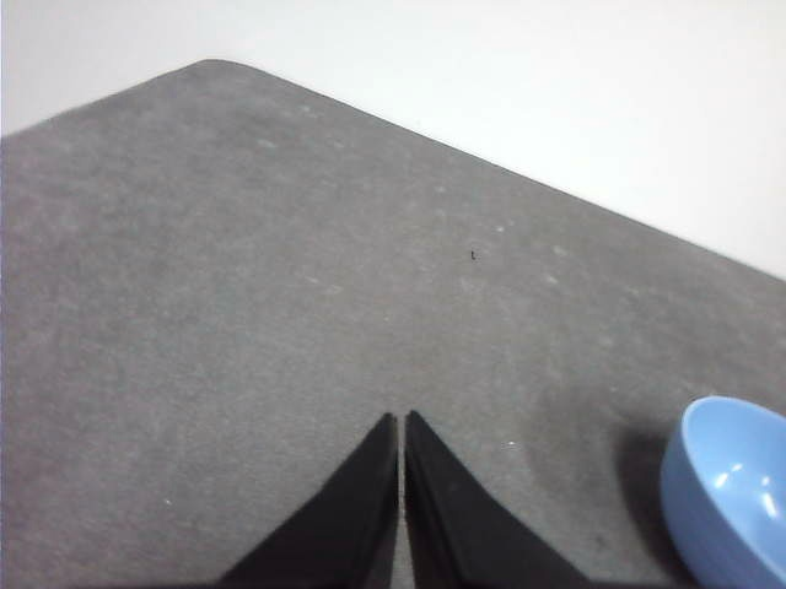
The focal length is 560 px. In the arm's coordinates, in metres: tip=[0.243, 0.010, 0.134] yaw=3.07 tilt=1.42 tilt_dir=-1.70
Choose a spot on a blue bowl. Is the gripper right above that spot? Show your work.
Blue bowl: at (725, 460)
Spot straight below the gripper: below the image
Offset right in the image ≈ 0.228 m
Offset up in the image ≈ 0.140 m
Image right, in the arm's axes = (cos(yaw), sin(yaw)) = (cos(3.07), sin(3.07)) = (-0.997, 0.072)
Image up, in the arm's axes = (-sin(yaw), cos(yaw)) = (-0.072, -0.997)
Move = offset right × image right + offset up × image up = 0.228 × (-0.997, 0.072) + 0.140 × (-0.072, -0.997) = (-0.237, -0.123) m
Target = tip + move = (0.243, 0.010) + (-0.237, -0.123) = (0.006, -0.113) m
Length of the move = √((-0.237)² + (-0.123)²) = 0.267 m
Lined up (within 0.02 m)? 0.267 ≥ 0.02, so no
